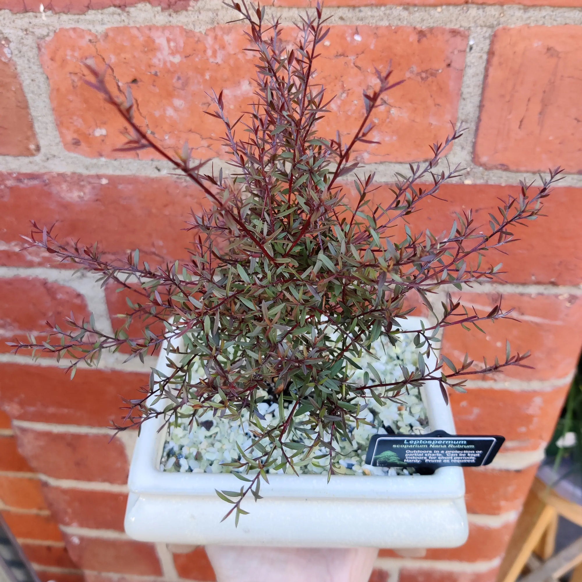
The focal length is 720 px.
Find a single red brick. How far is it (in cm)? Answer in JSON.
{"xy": [197, 75], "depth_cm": 37.8}
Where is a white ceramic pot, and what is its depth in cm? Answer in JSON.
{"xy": [299, 501], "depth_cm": 34.4}
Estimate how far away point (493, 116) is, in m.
0.376
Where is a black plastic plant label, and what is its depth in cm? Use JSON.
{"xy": [433, 450], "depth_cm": 34.8}
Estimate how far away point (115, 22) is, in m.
0.371
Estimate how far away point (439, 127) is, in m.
0.383
